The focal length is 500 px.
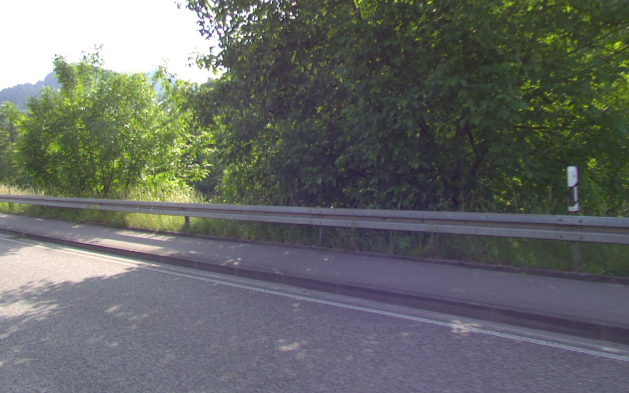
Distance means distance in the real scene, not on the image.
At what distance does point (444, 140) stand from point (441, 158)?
0.32m

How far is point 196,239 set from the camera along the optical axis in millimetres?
10788

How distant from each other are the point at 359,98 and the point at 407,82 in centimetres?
85

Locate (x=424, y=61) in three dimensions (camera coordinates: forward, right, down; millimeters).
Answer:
(8304, 1827, -2181)

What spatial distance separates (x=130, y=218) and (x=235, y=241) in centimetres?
439

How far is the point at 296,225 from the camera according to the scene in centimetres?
946

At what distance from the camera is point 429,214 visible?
7.48 meters

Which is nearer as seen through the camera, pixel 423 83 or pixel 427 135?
pixel 423 83

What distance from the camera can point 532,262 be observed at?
669cm

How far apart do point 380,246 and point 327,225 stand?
104 cm

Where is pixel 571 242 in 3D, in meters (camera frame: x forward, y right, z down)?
(6.89, 3.41, 0.59)

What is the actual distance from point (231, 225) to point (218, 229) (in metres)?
0.33

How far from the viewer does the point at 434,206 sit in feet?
28.5

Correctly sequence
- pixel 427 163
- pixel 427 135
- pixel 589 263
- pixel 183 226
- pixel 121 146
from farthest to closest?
pixel 121 146 > pixel 183 226 > pixel 427 135 > pixel 427 163 > pixel 589 263

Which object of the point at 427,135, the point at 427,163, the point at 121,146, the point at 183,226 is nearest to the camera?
the point at 427,163

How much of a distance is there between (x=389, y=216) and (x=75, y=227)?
33.1 ft

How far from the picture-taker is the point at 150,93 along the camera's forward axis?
17.1m

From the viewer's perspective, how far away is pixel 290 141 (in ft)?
31.7

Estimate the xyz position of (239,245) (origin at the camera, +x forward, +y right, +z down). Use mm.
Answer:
(9805, -1499, 938)

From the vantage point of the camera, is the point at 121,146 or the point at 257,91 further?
the point at 121,146

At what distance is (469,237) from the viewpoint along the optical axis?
7.54 metres

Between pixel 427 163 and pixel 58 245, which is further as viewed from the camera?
pixel 58 245

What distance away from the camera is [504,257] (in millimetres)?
7005
